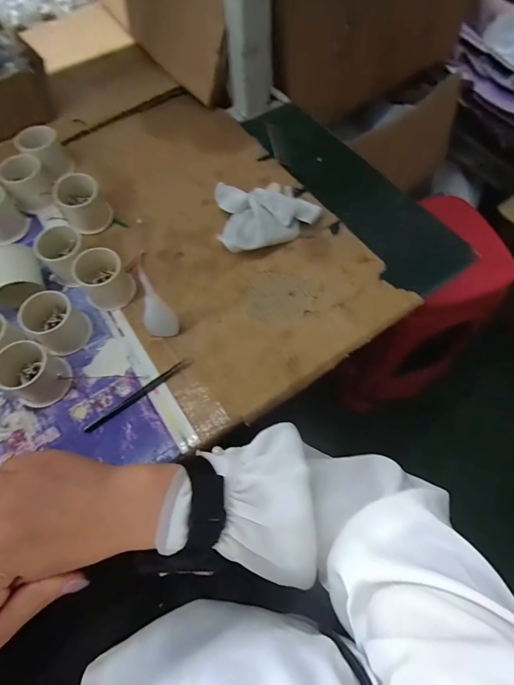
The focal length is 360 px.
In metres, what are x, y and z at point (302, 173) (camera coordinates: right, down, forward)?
(0.067, -0.246, 0.531)

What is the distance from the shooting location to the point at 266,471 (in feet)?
0.90

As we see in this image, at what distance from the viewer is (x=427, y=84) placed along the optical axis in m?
0.74

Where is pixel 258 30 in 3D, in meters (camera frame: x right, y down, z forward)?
(0.002, -0.430, 0.499)

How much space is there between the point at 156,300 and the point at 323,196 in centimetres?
29.7

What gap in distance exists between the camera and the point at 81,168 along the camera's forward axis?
0.52m

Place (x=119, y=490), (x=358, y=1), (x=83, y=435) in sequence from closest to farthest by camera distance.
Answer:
(x=119, y=490)
(x=83, y=435)
(x=358, y=1)

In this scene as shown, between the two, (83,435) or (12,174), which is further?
(12,174)

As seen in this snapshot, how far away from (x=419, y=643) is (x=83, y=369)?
1.205 feet

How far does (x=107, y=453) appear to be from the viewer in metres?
0.36

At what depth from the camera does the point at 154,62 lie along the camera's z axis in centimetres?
64.4

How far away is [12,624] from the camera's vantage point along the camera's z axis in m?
0.24

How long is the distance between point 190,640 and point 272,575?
0.224 ft

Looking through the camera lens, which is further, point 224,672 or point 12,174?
point 12,174

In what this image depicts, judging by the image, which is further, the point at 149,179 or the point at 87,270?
the point at 149,179

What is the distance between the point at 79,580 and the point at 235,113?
64.8 cm

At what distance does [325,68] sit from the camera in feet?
2.02

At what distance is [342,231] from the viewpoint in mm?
479

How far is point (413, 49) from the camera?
64.7 cm

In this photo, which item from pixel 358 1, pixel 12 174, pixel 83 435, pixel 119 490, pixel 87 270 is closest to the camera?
pixel 119 490

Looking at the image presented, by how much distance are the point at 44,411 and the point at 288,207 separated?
362 millimetres

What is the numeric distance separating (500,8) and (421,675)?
2598mm

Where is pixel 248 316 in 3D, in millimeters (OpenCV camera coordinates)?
(-10, -30, 424)
